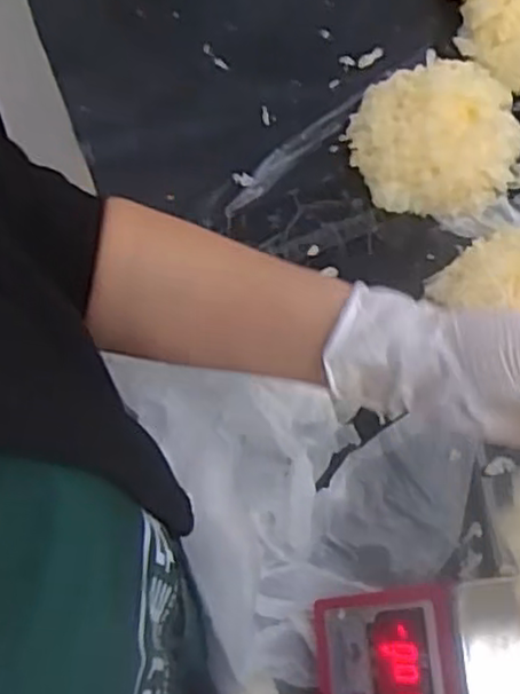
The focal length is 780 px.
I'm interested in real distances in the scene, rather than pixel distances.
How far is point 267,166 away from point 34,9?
0.907 feet

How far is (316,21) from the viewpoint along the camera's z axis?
2.383 feet

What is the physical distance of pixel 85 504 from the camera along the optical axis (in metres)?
0.285

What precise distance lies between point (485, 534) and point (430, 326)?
9.97 inches

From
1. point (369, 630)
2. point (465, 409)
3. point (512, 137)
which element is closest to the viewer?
point (465, 409)

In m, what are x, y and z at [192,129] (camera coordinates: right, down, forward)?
(-0.053, -0.183, 0.691)

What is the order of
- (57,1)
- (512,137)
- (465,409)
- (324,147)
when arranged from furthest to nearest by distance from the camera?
(57,1)
(324,147)
(512,137)
(465,409)

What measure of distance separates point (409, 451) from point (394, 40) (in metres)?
0.360

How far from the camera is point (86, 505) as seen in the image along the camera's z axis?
0.939 ft

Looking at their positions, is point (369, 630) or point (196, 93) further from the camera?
point (196, 93)

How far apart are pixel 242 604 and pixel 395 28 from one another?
0.497 meters

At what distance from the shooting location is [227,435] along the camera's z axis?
54.7 cm

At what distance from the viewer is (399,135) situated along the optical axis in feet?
2.030

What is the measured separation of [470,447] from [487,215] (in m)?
0.192

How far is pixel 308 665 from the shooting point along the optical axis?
0.521m

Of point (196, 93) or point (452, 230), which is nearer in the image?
point (452, 230)

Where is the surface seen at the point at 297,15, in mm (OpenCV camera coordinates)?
(38, -298, 729)

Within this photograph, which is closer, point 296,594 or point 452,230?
point 296,594

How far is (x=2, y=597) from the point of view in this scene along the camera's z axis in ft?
0.801

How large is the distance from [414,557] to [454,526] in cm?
3.7

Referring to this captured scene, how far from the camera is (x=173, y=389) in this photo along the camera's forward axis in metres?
0.549

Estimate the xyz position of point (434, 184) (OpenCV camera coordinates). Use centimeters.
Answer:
(13.9, -12.6, 61.0)

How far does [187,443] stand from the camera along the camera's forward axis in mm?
553
